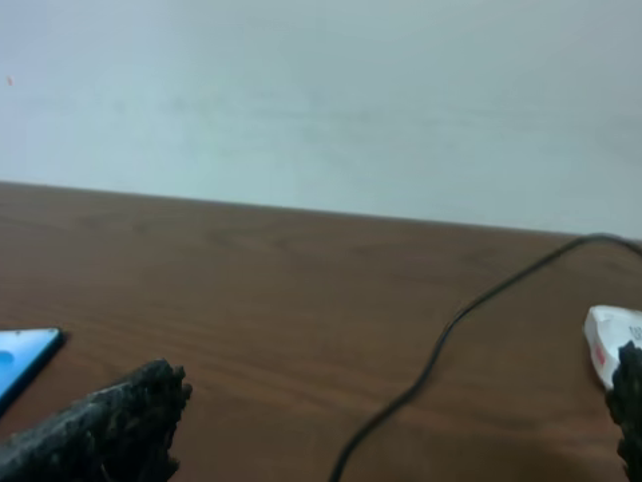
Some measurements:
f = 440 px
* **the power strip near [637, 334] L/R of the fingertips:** Right
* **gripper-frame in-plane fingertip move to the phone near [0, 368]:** Left: 312mm / down: 169mm
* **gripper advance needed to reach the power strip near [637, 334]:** 189mm
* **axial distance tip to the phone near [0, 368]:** 199mm
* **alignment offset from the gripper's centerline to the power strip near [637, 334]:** Right: 184mm / down: 124mm
